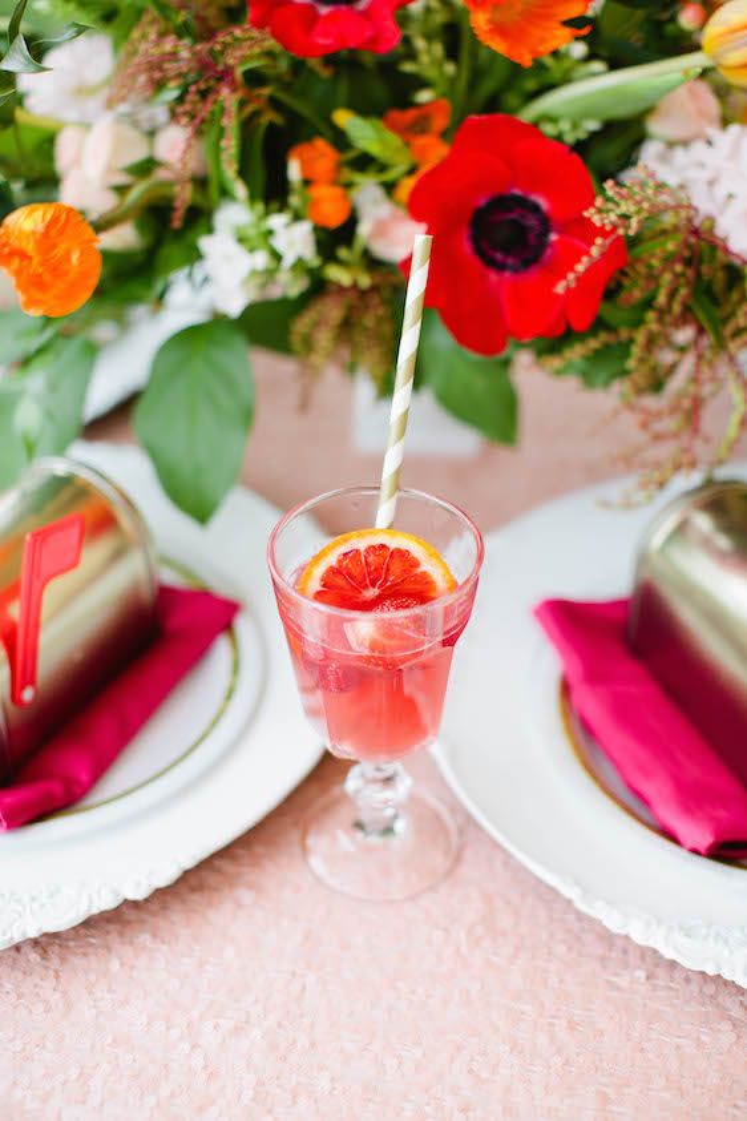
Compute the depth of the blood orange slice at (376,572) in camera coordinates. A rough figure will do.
57cm.

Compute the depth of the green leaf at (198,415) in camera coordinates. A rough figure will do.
68cm.

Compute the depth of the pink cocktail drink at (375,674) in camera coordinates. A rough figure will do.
56cm.

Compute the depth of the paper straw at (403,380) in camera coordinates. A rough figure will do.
56cm.

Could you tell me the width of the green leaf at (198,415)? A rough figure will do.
5cm.

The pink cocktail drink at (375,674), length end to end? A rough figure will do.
14cm.

